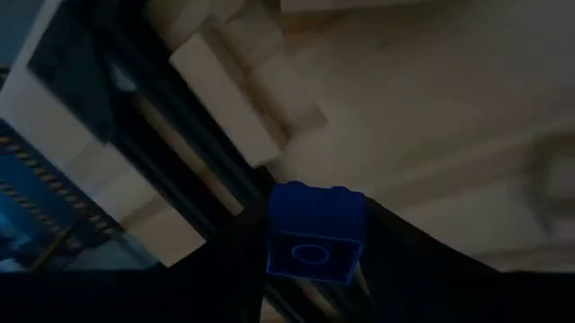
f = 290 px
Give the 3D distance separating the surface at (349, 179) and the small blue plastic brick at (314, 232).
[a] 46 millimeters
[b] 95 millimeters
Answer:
b
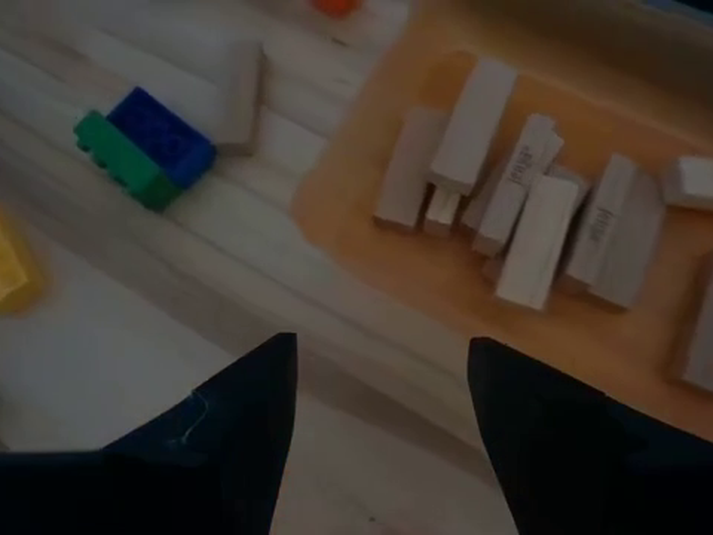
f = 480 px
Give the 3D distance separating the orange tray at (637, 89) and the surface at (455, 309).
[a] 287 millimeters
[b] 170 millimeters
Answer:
b
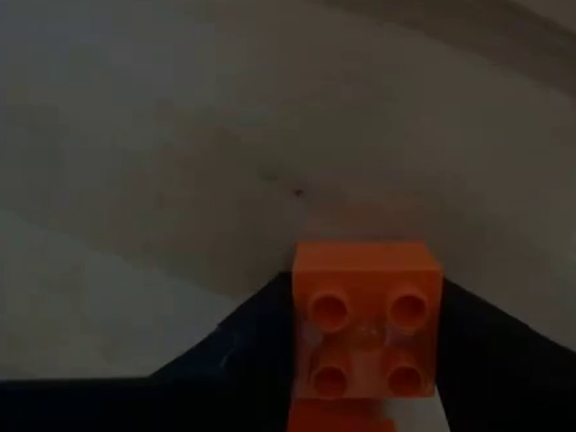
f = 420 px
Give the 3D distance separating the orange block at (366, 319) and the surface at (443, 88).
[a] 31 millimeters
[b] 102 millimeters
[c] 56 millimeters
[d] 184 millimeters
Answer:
c
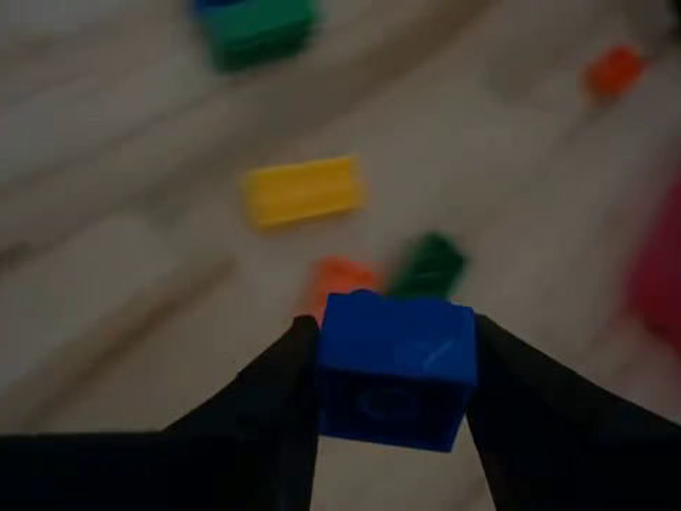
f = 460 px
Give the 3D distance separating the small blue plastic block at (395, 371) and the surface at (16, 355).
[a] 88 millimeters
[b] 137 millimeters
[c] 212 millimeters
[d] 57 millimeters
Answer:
c
